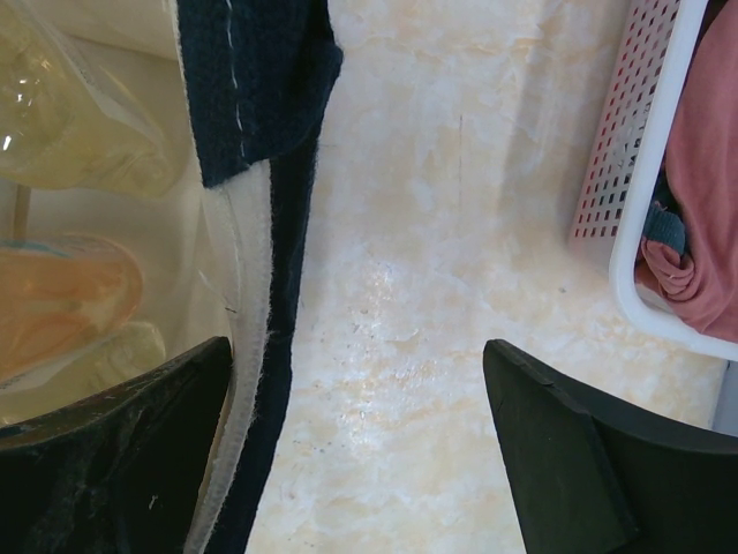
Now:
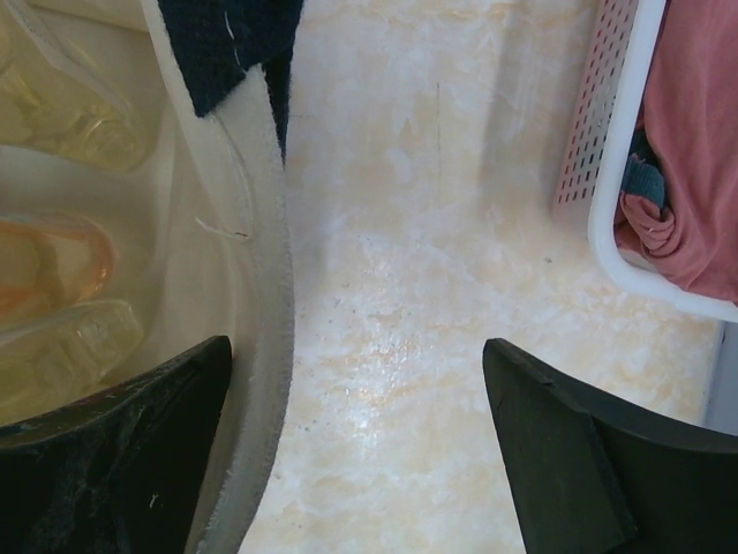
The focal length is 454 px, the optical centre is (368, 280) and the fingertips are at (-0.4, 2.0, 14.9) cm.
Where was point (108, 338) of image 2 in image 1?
[133, 358]
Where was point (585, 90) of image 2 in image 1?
[604, 127]
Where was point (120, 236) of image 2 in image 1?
[147, 258]
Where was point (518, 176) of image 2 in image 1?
[536, 207]
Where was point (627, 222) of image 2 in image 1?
[647, 265]
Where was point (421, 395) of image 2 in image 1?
[434, 419]
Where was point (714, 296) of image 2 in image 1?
[728, 339]
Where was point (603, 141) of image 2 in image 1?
[625, 183]
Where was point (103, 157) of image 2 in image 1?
[136, 186]
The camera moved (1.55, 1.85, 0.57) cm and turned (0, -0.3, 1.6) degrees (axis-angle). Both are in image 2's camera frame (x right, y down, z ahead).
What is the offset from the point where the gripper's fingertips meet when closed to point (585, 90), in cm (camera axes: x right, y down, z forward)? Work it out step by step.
Match in image 1: (604, 127)
Lens distortion: small
Corrected for the turn = (604, 127) rotated by (0, 0.3, -1.6) degrees = (603, 120)
Parallax in y = 120 - 90 = 30 px
Pixels from centre = 120 - 280 = -160 px
Depth = (focal length * move down - pixels from centre * move ahead) / parallax = (454 * 1.85 - (-160) * 0.57) / 30 = (839.9 - (-91.2)) / 30 = 931.1 / 30 = 31.0 cm
Right of the camera ~ 15.0 cm
Down from the camera ~ -13.2 cm
From the fingertips = (right, down, depth) - fingertips = (15.0, -13.2, 31.0) - (-0.4, 2.0, 14.9) = (15.4, -15.2, 16.1) cm
Would the fingertips close on that exact spot? no
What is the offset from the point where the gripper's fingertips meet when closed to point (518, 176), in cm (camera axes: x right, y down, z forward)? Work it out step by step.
Match in image 1: (536, 207)
Lens distortion: small
Corrected for the turn = (536, 207) rotated by (0, 0.3, -1.6) degrees = (537, 202)
Parallax in y = 202 - 176 = 26 px
Pixels from centre = 202 - 280 = -78 px
Depth = (focal length * move down - pixels from centre * move ahead) / parallax = (454 * 1.85 - (-78) * 0.57) / 26 = (839.9 - (-44.46)) / 26 = 884.36 / 26 = 34.0 cm
Right of the camera = (x - centre x) * depth / focal length = (518 - 368) * 34.0 / 454 = 11.2 cm
Down from the camera = (y - centre y) * depth / focal length = (176 - 280) * 34.0 / 454 = -7.8 cm
From the fingertips = (right, down, depth) - fingertips = (11.2, -7.8, 34.0) - (-0.4, 2.0, 14.9) = (11.6, -9.8, 19.1) cm
Would the fingertips close on that exact spot? no
